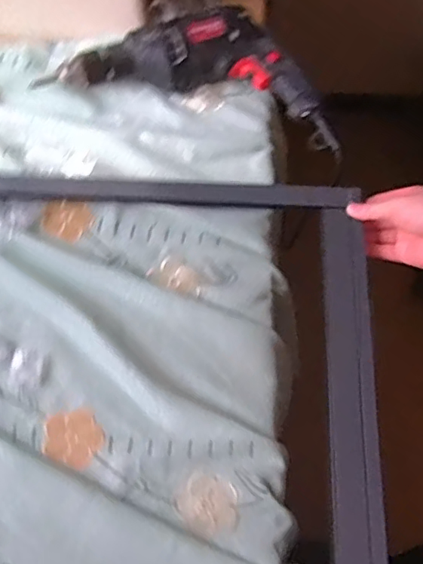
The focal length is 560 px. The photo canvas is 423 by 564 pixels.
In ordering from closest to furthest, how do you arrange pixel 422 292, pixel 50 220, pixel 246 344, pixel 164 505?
pixel 164 505 < pixel 246 344 < pixel 50 220 < pixel 422 292

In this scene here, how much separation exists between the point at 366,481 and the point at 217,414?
15.8cm

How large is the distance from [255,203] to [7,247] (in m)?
0.28

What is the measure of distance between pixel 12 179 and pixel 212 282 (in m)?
0.27

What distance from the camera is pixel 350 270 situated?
0.62 metres

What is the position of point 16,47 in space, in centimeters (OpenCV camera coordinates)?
(-25.3, -30.3, 72.0)

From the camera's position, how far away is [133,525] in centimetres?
52.1

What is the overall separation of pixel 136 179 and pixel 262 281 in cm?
19.3

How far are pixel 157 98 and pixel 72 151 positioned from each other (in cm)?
12.7

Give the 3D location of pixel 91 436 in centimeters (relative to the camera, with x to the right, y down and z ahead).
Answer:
(-12.1, 15.6, 55.4)

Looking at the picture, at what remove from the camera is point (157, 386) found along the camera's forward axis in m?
0.56

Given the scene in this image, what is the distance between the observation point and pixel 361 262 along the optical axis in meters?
0.62

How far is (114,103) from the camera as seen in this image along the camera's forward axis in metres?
0.69

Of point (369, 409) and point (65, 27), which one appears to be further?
point (65, 27)

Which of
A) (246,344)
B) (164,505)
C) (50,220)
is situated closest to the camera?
(164,505)

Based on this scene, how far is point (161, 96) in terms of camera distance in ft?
2.31

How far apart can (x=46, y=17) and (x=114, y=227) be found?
0.31 metres

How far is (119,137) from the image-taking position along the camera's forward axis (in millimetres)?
675

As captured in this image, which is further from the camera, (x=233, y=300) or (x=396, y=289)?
(x=396, y=289)

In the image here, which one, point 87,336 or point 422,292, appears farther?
point 422,292

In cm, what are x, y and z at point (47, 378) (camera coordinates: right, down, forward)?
(-17.2, 10.1, 57.6)

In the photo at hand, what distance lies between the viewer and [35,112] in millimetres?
692

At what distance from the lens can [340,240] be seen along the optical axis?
0.63 meters
